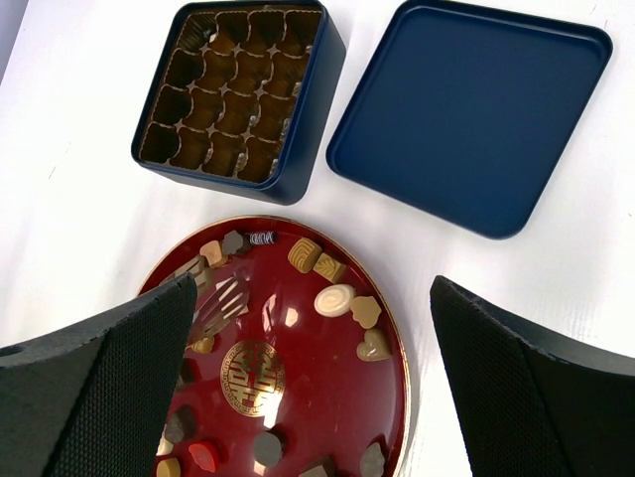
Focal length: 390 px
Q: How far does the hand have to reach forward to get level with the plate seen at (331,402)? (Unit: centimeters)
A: 2.2 cm along the approach axis.
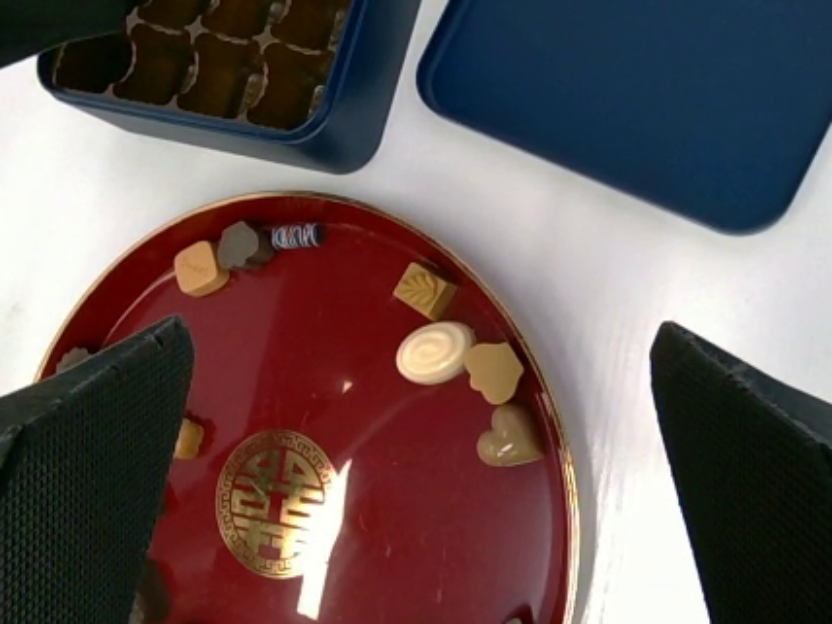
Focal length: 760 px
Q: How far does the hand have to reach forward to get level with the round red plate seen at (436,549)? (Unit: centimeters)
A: 3.3 cm along the approach axis.
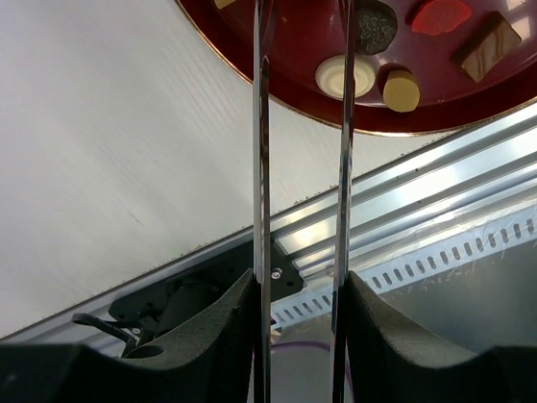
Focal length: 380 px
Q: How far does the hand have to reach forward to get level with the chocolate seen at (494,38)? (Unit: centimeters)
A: 14.7 cm along the approach axis.
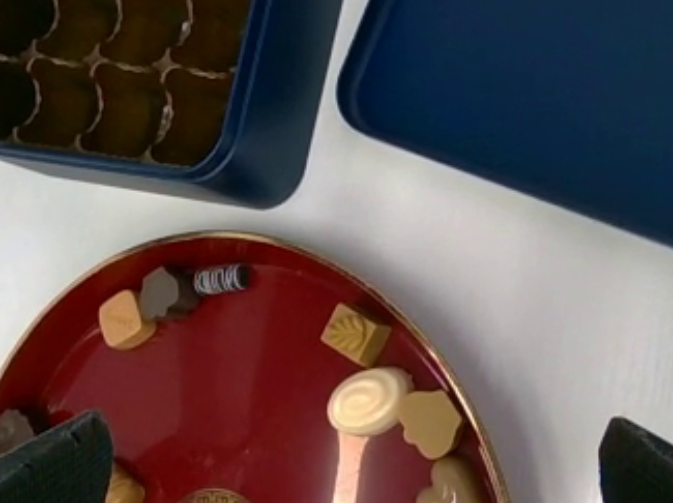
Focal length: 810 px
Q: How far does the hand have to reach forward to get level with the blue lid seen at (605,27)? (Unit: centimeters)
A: 21.7 cm along the approach axis.
